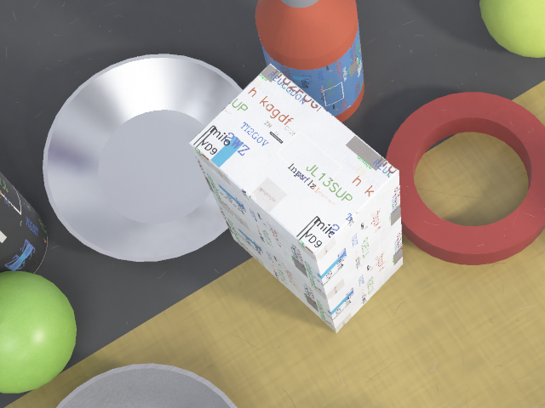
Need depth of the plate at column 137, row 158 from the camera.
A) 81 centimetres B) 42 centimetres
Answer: A
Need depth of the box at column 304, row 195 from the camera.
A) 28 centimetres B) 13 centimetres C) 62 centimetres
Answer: C
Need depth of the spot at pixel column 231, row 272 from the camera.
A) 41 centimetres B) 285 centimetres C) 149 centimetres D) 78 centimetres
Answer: D
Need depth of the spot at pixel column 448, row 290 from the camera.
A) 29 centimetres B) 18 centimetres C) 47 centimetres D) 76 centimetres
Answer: D
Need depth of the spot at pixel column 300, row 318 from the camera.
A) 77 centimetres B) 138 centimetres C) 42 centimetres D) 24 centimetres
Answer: A
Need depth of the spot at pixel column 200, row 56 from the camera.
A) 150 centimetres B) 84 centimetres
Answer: B
